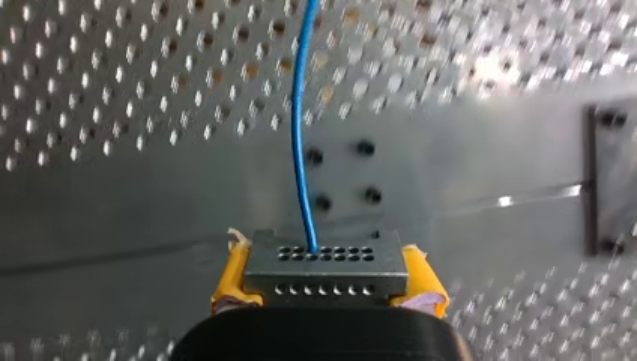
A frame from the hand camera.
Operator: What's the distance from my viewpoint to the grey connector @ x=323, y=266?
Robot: Roughly 4.1 inches
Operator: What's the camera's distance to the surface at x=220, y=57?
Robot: Roughly 9.8 inches
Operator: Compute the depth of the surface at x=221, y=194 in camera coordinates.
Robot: Roughly 10.5 inches
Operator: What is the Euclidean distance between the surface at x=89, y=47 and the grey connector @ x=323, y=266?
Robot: Roughly 8.4 inches
